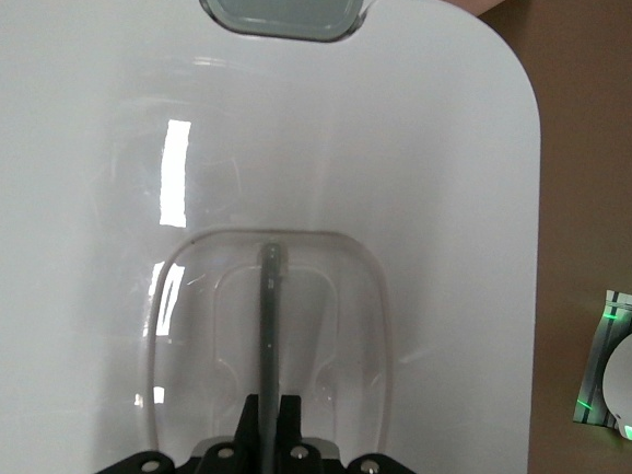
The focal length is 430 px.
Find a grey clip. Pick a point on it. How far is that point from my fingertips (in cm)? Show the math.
Where the fingertips would meet: at (272, 421), depth ≈ 16.4 cm
Grey clip: at (279, 12), depth ≈ 17.4 cm
Ahead = object depth - fingertip depth = 17.4 - 16.4 = 1.0 cm
Right of the fingertips ≈ 0.2 cm
Down from the fingertips ≈ -16.5 cm
Distance = sqrt(ahead^2 + right^2 + down^2) = sqrt(1.0^2 + 0.2^2 + (-16.5)^2) = 16.5 cm
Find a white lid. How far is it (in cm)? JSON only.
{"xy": [77, 267], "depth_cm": 17.1}
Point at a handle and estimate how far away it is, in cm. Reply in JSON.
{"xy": [272, 312], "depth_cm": 17.0}
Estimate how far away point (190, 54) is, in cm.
17.0
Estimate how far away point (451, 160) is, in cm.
18.6
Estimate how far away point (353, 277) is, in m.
0.189
